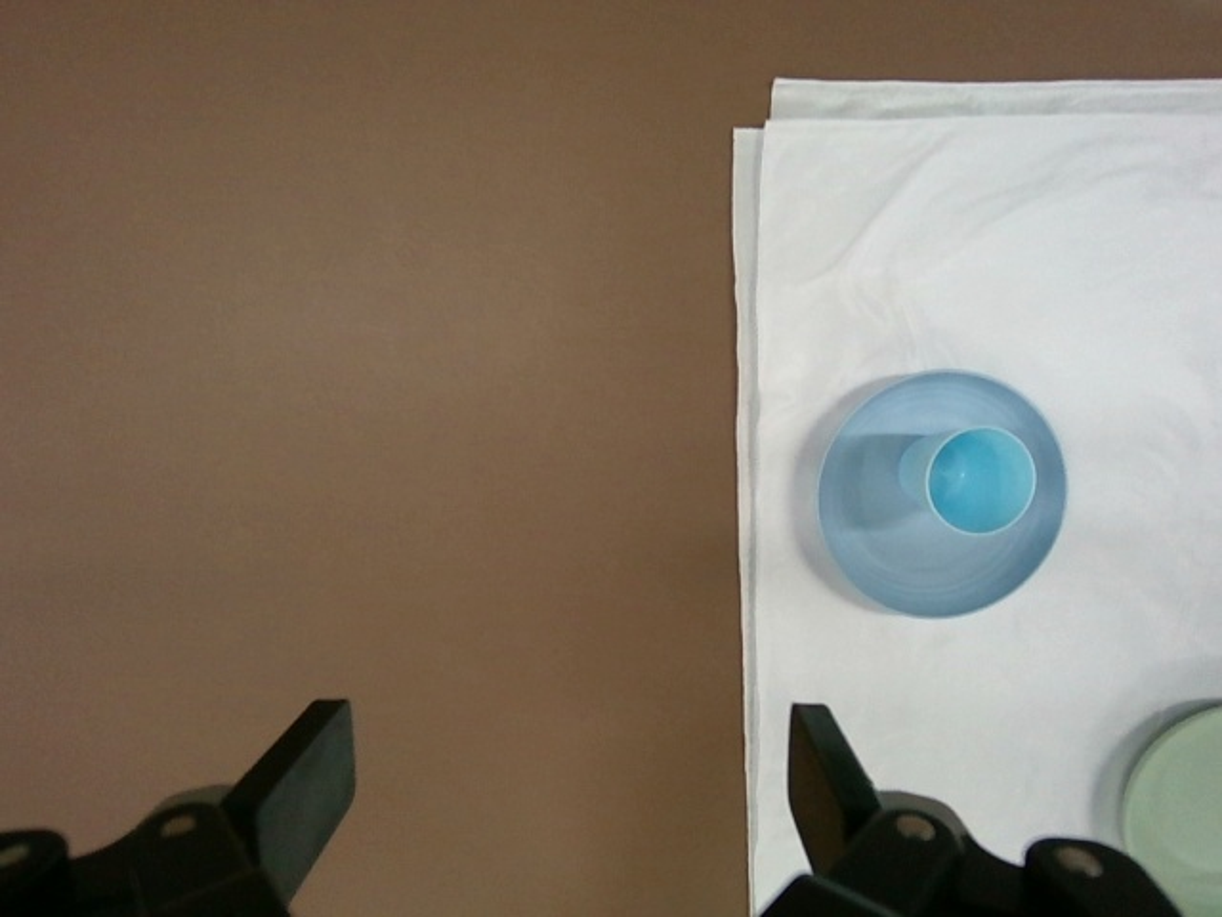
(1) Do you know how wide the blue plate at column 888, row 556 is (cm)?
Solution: 21.1
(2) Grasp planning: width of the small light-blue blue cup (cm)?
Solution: 9.3
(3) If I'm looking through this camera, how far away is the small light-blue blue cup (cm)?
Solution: 55.6
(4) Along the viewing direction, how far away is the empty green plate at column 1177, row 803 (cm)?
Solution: 62.2
